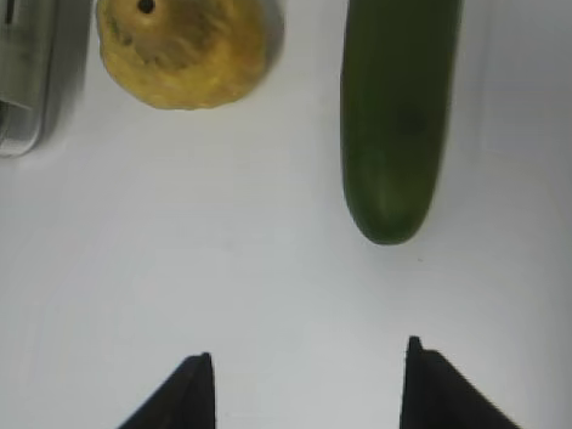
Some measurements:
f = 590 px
Input: Is the yellow pear seen at (x=185, y=51) the wrong answer to 'which is more to the left in this image, the yellow pear seen at (x=185, y=51) or the cucumber seen at (x=401, y=35)?'
Output: no
Input: From the camera's view, which way should the gripper move to get away from the yellow pear seen at (x=185, y=51): left or right?
Output: right
